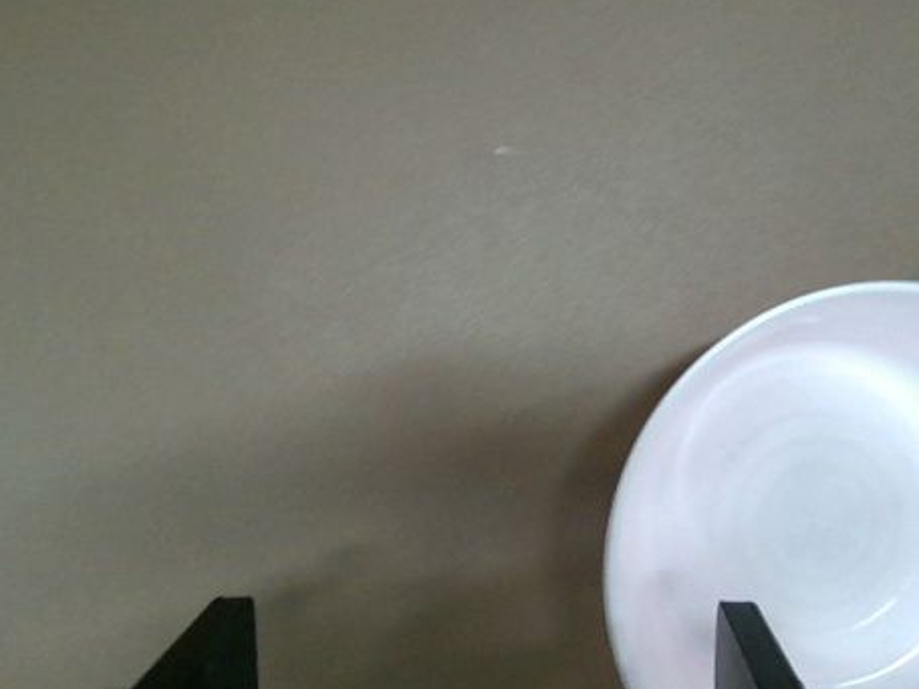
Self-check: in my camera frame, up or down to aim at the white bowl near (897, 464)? up
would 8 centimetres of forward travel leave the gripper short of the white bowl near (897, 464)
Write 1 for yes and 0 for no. 0
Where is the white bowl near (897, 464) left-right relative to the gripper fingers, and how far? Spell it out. ten centimetres right
